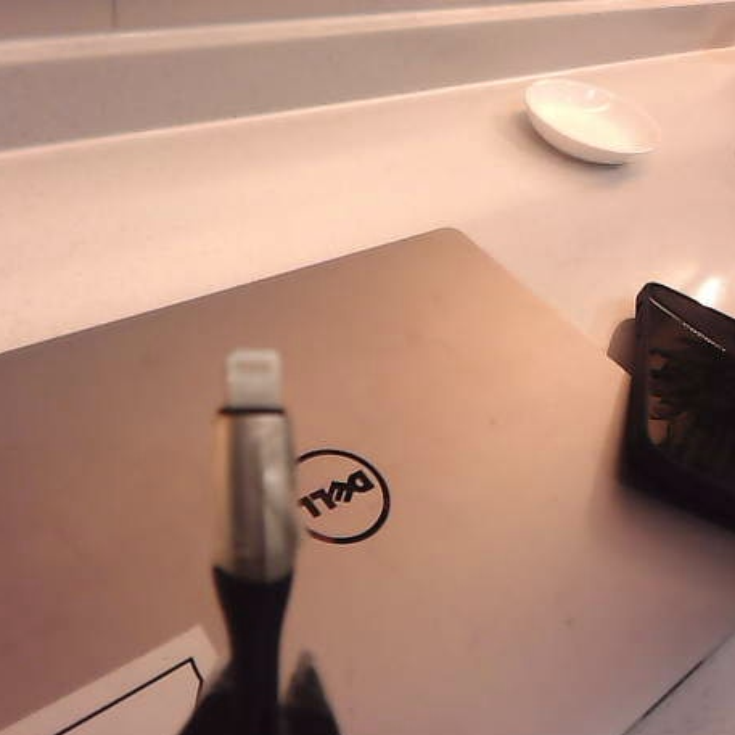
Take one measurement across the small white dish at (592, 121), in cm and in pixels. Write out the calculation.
Real size ≈ 9.9 cm
Edge pixels: (523, 101), (649, 143)
Apparent size = √((649 − 523)² + (143 − 101)²) = 133 px
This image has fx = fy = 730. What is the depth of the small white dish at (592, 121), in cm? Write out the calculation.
Distance from the camera = focal length × real size / apparent size = 730 × 9.9 / 133 = 54.3 cm
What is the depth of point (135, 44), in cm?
40.4
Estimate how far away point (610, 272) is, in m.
0.433
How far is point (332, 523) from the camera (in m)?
0.252
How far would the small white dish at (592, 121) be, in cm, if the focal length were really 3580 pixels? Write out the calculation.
Distance from the camera = focal length × real size / apparent size = 3580 × 9.9 / 133 = 266.5 cm
